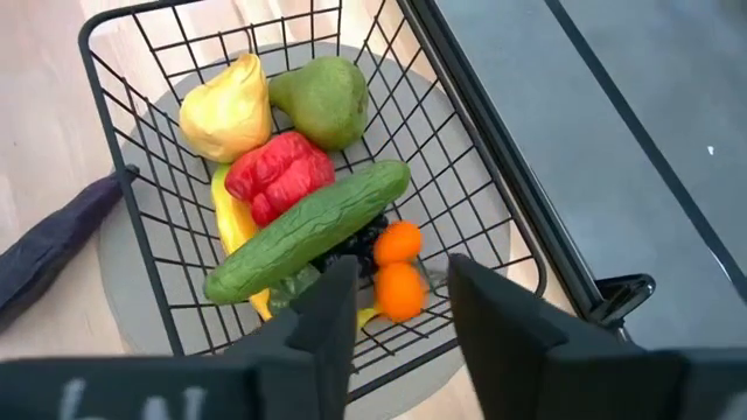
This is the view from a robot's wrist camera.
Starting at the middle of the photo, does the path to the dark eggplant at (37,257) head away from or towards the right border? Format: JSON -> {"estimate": "away from"}
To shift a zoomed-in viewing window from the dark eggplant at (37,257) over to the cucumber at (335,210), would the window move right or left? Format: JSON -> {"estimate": "right"}
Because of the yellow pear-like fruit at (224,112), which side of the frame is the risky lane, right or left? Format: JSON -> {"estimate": "left"}
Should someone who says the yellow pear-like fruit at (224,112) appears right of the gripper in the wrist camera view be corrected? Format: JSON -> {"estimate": "yes"}
